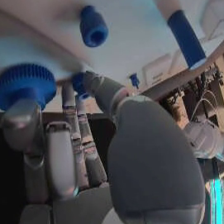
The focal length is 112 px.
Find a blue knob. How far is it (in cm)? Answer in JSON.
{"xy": [92, 26], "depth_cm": 4.9}
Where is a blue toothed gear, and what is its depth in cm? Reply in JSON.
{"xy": [26, 85], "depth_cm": 7.7}
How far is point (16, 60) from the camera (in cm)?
6.3
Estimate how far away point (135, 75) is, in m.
0.184
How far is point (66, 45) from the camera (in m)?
0.076
